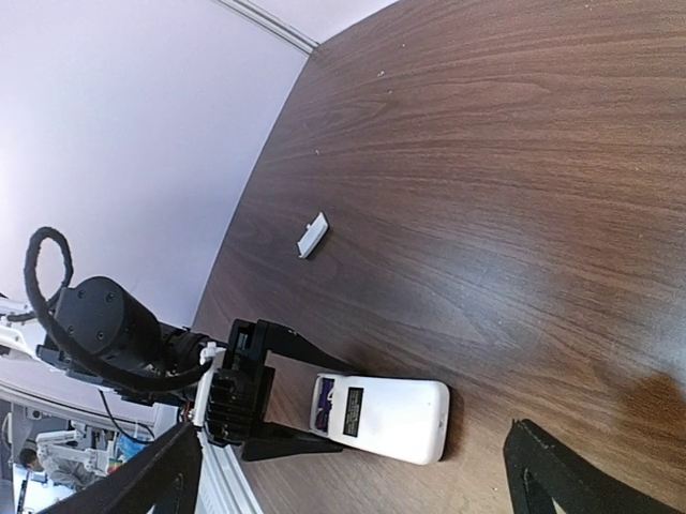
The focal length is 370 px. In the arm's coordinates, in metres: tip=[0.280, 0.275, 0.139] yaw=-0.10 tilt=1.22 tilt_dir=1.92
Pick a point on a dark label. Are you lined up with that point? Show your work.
Dark label: at (354, 409)
Where the gripper would land if lowered vertically: (535, 440)
Gap right in the image ≈ -0.124 m
Gap up in the image ≈ 0.041 m
Image right, in the arm's axes = (cos(yaw), sin(yaw)) = (cos(-0.10), sin(-0.10)) = (0.995, -0.100)
Image up, in the arm's axes = (-sin(yaw), cos(yaw)) = (0.100, 0.995)
Move = gap right * image right + gap up * image up = -0.124 * (0.995, -0.100) + 0.041 * (0.100, 0.995) = (-0.119, 0.053) m
Target = tip + move = (0.280, 0.275) + (-0.119, 0.053) = (0.161, 0.328) m
Length of the move = sqrt((-0.119)^2 + 0.053^2) = 0.130 m
Lined up (within 0.02 m)? 0.130 >= 0.02, so no
